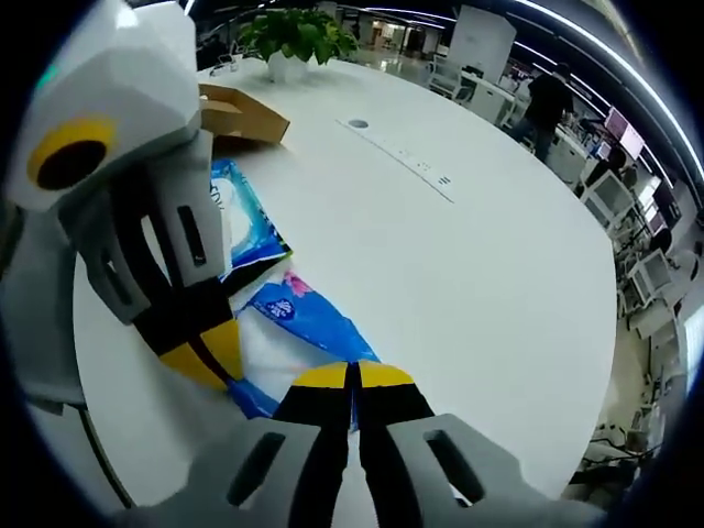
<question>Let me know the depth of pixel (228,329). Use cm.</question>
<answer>9.9 cm</answer>
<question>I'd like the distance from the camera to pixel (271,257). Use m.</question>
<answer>0.178 m</answer>
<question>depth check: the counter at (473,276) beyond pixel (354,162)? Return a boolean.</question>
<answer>false</answer>
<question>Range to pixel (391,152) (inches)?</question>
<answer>14.2 in</answer>
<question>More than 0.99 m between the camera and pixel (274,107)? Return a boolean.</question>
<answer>false</answer>
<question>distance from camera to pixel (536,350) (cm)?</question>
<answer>19.3 cm</answer>
